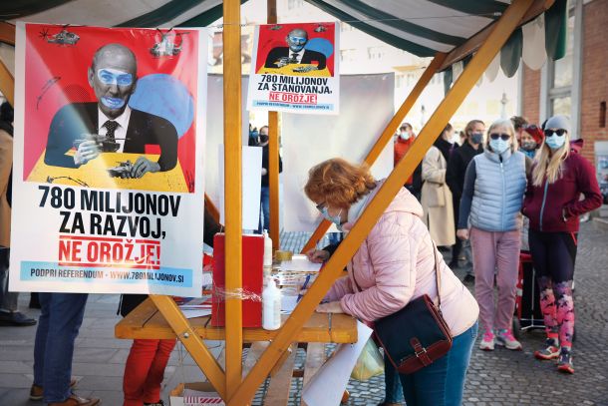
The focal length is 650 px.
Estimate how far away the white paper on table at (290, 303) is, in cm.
327.7
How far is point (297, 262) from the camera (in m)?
4.330
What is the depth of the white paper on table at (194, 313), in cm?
313.5
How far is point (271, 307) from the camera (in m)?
2.855
